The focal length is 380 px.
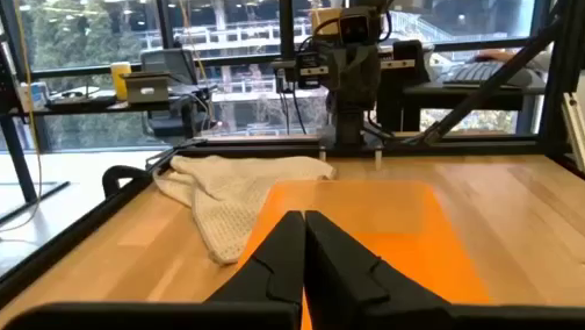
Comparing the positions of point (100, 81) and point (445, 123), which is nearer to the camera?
point (445, 123)

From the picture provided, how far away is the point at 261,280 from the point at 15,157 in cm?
295.7

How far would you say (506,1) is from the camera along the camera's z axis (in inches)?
100.66

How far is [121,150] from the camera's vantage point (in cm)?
318.6

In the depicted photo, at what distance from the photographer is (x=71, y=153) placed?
11.042 feet

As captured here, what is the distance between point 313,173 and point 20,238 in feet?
7.54

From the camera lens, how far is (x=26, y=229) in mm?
2242

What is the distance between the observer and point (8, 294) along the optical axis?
1.202 feet

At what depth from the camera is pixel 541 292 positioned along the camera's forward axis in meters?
0.35

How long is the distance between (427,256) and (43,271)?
1.401ft

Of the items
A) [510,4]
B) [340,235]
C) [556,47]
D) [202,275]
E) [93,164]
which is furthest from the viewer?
[93,164]

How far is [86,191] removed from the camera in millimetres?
2723

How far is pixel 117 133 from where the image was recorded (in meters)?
3.13

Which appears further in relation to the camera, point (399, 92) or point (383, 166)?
point (399, 92)

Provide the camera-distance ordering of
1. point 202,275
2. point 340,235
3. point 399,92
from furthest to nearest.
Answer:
1. point 399,92
2. point 202,275
3. point 340,235

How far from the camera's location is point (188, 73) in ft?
8.56

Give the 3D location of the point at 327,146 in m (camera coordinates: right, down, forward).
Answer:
(0.066, -0.034, 0.728)

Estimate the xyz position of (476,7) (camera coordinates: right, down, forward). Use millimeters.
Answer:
(1224, -1052, 2574)

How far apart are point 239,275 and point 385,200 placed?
38.5cm

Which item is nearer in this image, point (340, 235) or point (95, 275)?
point (340, 235)

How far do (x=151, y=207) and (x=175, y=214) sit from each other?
52 mm

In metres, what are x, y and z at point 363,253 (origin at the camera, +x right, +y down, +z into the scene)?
(0.014, 0.018, 0.077)

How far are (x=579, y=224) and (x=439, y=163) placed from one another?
0.759 feet
